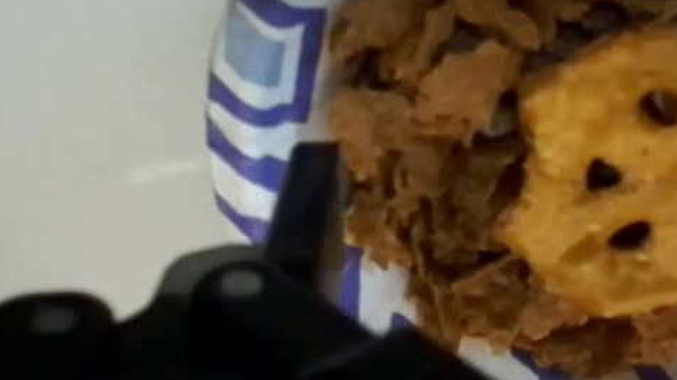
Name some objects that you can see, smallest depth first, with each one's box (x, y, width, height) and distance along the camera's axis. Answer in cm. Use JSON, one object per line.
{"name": "brown cereal flake", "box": [378, 1, 79, 87], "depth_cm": 18.0}
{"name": "brown cereal flake", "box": [412, 40, 109, 99], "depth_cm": 18.3}

